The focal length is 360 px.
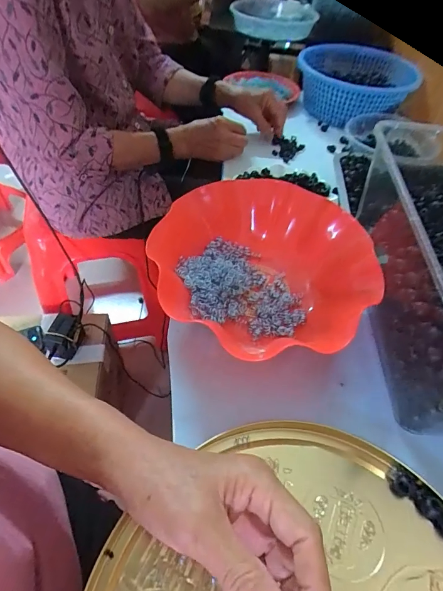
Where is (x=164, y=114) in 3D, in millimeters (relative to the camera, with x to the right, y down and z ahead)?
(-133, -424, 842)

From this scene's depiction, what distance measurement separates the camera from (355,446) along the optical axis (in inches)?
12.38

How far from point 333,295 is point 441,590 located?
0.801ft

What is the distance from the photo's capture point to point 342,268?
0.38 meters

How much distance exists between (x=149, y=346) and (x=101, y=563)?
2.995 feet

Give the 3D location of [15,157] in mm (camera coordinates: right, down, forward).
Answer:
(-400, -267, 697)

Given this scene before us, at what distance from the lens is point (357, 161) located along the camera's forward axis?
64.9 centimetres

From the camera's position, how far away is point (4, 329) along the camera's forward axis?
32.0cm

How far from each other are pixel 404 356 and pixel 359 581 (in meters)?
0.17

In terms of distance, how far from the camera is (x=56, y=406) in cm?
26.1

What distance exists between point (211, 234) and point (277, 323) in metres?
0.15

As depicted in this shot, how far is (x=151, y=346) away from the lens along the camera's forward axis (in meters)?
1.12

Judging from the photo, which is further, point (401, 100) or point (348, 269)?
point (401, 100)

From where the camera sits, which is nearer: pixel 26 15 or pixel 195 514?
pixel 195 514

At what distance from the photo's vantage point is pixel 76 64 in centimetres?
57.5

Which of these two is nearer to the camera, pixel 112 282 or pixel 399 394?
pixel 399 394

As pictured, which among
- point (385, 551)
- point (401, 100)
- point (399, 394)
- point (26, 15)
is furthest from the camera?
point (401, 100)

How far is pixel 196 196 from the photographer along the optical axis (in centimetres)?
41.1

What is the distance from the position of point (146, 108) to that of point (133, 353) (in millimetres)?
717

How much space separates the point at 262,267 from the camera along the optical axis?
42.7 cm

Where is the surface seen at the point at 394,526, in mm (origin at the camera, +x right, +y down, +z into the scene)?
(136, 181, 283)

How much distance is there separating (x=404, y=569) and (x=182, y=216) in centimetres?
37.6

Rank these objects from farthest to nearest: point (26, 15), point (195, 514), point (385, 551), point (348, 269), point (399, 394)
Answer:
1. point (26, 15)
2. point (348, 269)
3. point (399, 394)
4. point (385, 551)
5. point (195, 514)
